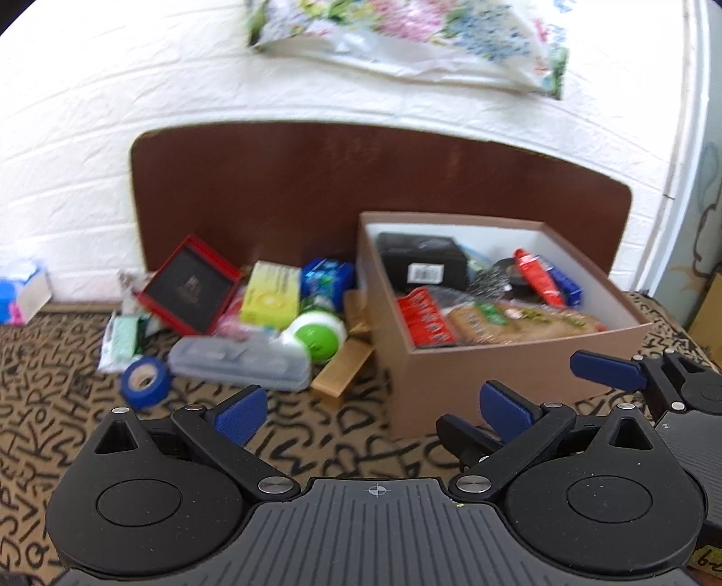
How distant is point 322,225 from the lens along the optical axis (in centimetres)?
45.6

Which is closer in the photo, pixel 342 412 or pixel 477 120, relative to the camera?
pixel 342 412

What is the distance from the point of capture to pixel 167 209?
397 millimetres

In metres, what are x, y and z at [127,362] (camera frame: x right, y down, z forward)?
(-0.283, 0.064, 0.306)

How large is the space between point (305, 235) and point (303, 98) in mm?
194

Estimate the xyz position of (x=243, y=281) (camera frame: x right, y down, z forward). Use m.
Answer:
(-0.190, -0.037, 0.461)

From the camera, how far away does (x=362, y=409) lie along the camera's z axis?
328 millimetres

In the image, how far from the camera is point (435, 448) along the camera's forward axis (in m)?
0.297

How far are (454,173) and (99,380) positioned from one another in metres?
0.540

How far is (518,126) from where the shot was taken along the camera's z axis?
1.469 feet

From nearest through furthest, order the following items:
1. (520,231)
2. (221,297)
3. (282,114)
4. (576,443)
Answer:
(576,443)
(282,114)
(221,297)
(520,231)

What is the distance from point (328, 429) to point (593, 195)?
0.574 m

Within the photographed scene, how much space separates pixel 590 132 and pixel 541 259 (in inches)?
11.34

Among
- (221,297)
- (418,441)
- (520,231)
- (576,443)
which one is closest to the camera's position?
(576,443)

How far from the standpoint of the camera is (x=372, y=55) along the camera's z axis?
1.141ft

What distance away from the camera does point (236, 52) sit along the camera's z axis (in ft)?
1.036

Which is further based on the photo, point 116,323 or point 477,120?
point 477,120

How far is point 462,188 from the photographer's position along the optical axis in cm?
45.8

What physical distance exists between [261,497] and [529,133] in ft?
1.906

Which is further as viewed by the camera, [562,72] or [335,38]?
[562,72]

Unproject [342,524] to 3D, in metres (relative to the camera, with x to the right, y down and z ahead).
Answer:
(-0.006, 0.038, 0.050)

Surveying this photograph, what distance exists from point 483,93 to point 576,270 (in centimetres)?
29.5

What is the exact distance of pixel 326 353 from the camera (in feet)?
1.175
